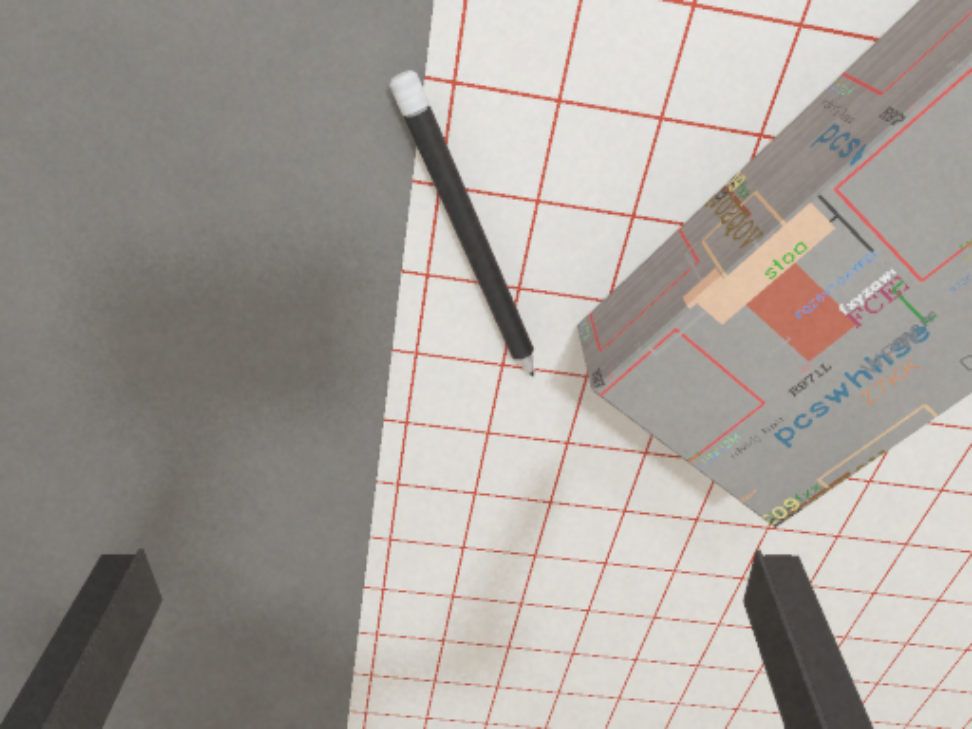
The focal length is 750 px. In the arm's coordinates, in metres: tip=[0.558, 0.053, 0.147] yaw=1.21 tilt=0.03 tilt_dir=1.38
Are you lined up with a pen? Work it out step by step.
Pen: pixel (462, 215)
Going straight down, the gripper lands at: (459, 289)
Error right in the image ~ 0.003 m
Error up in the image ~ 0.024 m
Image right, in the arm's axes = (cos(yaw), sin(yaw)) = (cos(1.21), sin(1.21)) = (0.353, 0.936)
Image up, in the arm's axes = (-sin(yaw), cos(yaw)) = (-0.936, 0.353)
Move = error right * image right + error up * image up = 0.003 * (0.353, 0.936) + 0.024 * (-0.936, 0.353) = (-0.021, 0.011) m
Goal = tip + move = (0.558, 0.053) + (-0.021, 0.011) = (0.537, 0.064) m
Length of the move = sqrt((-0.021)**2 + 0.011**2) = 0.024 m
Lined up (within 0.02 m)? 0.024 >= 0.02, so no
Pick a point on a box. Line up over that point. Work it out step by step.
Box: pixel (813, 285)
Going straight down, the gripper lands at: (459, 289)
Error right in the image ~ 0.084 m
Error up in the image ~ 0.016 m
Image right, in the arm's axes = (cos(yaw), sin(yaw)) = (cos(1.21), sin(1.21)) = (0.353, 0.936)
Image up, in the arm's axes = (-sin(yaw), cos(yaw)) = (-0.936, 0.353)
Move = error right * image right + error up * image up = 0.084 * (0.353, 0.936) + 0.016 * (-0.936, 0.353) = (0.015, 0.084) m
Goal = tip + move = (0.558, 0.053) + (0.015, 0.084) = (0.573, 0.137) m
Length of the move = sqrt(0.015**2 + 0.084**2) = 0.085 m
Already lined up (within 0.02 m)? 0.085 >= 0.02, so no
